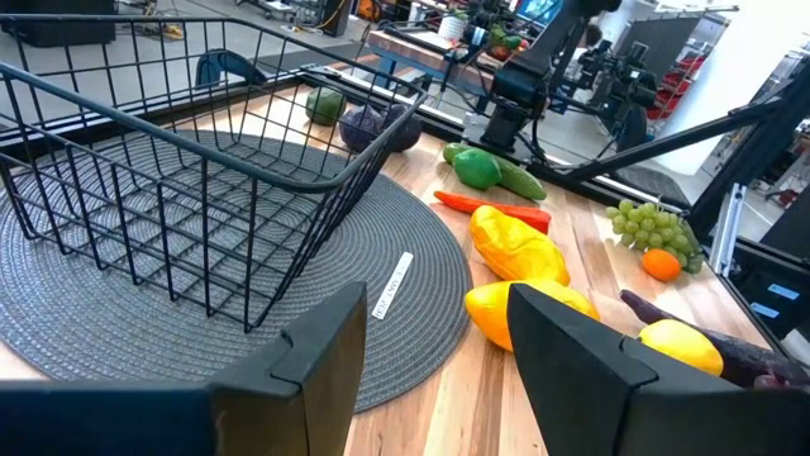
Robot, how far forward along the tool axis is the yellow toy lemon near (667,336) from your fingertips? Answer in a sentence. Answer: In the pointing direction, the distance still to close between the jaws and the yellow toy lemon near (667,336) is 18.3 centimetres.
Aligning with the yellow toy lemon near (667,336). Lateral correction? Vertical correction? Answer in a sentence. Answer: To center the yellow toy lemon near (667,336) on the tool axis, the gripper moves 19.8 centimetres right and 13.5 centimetres down.
